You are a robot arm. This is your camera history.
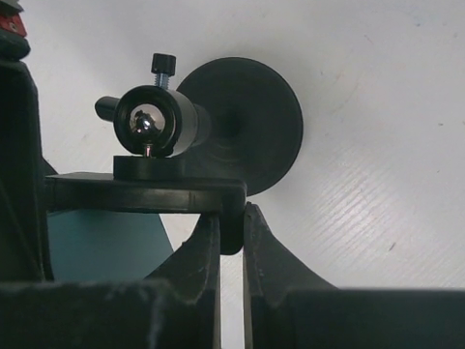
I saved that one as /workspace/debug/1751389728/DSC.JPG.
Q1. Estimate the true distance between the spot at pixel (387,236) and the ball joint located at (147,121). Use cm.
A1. 23.0

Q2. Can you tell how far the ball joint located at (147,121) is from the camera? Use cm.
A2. 14.4

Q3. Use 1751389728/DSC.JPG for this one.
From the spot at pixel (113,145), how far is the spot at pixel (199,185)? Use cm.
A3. 22.2

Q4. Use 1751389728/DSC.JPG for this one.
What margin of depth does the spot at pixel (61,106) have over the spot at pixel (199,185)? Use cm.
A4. 20.6

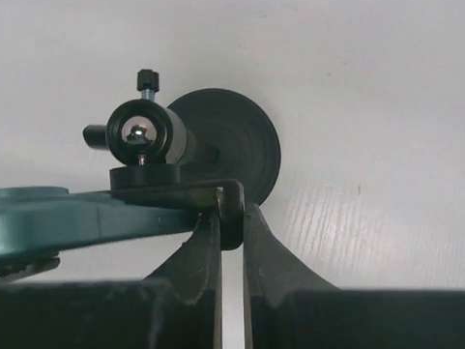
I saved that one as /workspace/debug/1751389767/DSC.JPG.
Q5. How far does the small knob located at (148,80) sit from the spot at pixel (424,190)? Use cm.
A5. 24.7

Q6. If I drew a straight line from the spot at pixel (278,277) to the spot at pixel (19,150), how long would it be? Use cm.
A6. 33.6

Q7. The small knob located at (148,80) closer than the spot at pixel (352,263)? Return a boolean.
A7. True

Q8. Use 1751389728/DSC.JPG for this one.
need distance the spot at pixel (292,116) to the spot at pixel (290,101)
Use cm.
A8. 1.2

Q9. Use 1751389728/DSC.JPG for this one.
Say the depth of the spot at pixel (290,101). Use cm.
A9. 29.8

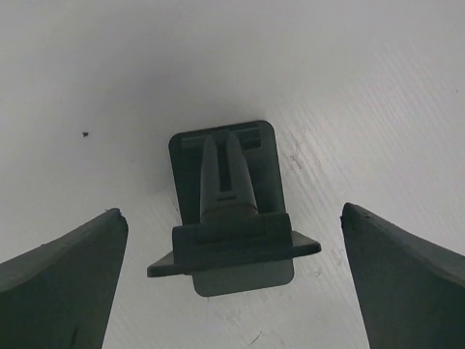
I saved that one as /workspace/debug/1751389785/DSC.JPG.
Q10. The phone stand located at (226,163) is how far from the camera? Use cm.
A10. 20.4

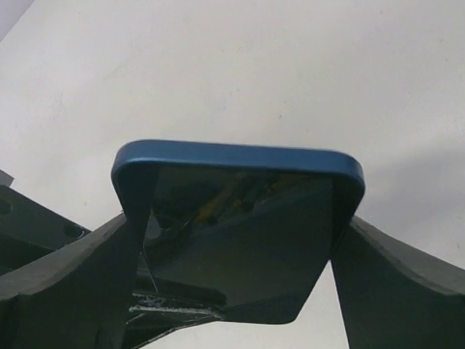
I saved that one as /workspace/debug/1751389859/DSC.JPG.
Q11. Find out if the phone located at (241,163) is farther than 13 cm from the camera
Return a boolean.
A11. False

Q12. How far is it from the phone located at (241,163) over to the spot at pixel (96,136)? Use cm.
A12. 55.5

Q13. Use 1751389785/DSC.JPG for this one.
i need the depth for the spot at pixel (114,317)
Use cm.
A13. 27.3

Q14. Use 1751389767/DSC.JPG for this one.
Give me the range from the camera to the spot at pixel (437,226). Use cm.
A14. 30.4

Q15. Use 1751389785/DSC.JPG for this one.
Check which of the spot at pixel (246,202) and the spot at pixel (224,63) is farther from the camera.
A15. spot at pixel (224,63)

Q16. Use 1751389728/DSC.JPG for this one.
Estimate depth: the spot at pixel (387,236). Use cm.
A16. 29.9

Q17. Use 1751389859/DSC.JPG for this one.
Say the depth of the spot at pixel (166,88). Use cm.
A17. 51.5

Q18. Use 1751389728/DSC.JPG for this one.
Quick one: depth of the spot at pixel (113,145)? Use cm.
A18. 33.7

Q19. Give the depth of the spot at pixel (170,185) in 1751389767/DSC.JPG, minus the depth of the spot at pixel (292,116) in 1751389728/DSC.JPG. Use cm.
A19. -16.1

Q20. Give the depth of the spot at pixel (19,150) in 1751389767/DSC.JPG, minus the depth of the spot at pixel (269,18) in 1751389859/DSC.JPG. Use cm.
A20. -7.6

